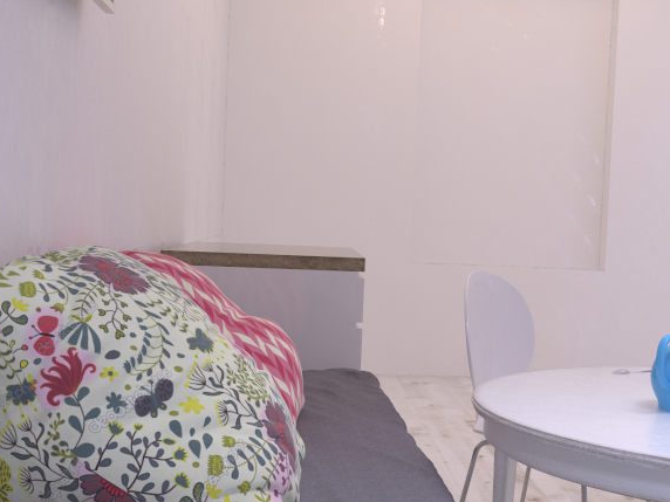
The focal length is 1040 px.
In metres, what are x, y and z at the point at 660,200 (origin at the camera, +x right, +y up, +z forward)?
(2.05, 0.32, 6.43)

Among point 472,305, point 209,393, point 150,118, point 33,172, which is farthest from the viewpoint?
point 150,118

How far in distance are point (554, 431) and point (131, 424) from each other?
2.38 feet

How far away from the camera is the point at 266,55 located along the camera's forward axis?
6.33 metres

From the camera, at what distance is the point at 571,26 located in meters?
6.51

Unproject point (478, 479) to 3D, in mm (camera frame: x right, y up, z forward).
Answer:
(544, -867, 3895)

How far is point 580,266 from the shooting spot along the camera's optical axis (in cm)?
657

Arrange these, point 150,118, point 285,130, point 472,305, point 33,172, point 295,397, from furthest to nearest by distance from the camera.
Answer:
1. point 285,130
2. point 150,118
3. point 472,305
4. point 295,397
5. point 33,172

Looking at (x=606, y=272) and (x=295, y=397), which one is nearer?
(x=295, y=397)

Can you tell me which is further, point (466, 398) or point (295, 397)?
point (466, 398)

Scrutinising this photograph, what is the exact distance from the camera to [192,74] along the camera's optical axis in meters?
4.49

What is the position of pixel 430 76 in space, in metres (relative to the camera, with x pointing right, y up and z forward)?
(0.60, 1.09, 6.50)

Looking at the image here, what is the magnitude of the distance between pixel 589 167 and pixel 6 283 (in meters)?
5.57

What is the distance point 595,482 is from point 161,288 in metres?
0.76

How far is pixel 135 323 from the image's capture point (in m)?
1.47

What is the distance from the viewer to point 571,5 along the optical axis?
256 inches

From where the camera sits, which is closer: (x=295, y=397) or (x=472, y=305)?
(x=295, y=397)

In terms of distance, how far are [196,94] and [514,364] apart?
7.50ft

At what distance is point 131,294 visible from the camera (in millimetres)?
1511

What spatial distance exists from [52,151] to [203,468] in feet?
3.05

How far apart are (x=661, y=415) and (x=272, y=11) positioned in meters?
4.86

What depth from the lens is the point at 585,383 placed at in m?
2.27

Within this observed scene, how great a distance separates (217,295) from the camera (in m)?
2.23
